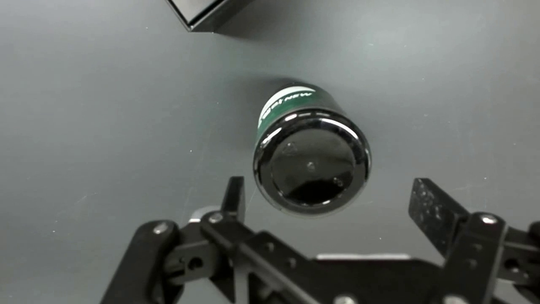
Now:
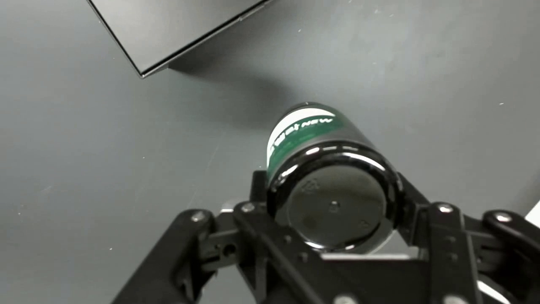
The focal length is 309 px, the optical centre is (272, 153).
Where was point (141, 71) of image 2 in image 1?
[188, 20]
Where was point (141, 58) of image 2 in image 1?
[188, 1]
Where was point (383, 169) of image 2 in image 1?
moved
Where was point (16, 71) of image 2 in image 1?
[36, 57]
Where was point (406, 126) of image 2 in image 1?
[527, 77]
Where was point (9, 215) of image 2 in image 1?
[43, 232]
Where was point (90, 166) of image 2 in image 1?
[128, 166]
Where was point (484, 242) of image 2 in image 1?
on the gripper
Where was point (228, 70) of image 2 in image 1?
[288, 26]
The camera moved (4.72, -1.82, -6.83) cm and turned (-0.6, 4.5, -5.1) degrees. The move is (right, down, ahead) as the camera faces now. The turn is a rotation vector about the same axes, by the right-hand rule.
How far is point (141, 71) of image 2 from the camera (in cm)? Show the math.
Match in image 1: (188, 20)
Lens distortion: small
Without the rotation = (188, 20) rotated by (0.6, -4.5, 5.1) degrees = (174, 5)
Disparity in y = 5 - 71 = -66 px
Pixels from centre = 5 - 153 = -148 px
Depth = (focal length * move down - pixels from centre * move ahead) / disparity = (309 * (-1.82) - (-148) * (-6.83)) / (-66) = (-562.38 - 1010.84) / (-66) = -1573.22 / (-66) = 23.8 cm
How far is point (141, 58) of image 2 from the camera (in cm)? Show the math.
Match in image 1: (188, 1)
Lens distortion: small
Without the rotation = (188, 1) rotated by (0.6, -4.5, 5.1) degrees = (175, -15)
Disparity in y = -15 - 58 = -73 px
Pixels from centre = -15 - 153 = -168 px
Depth = (focal length * move down - pixels from centre * move ahead) / disparity = (309 * (-1.82) - (-168) * (-6.83)) / (-73) = (-562.38 - 1147.44) / (-73) = -1709.82 / (-73) = 23.4 cm
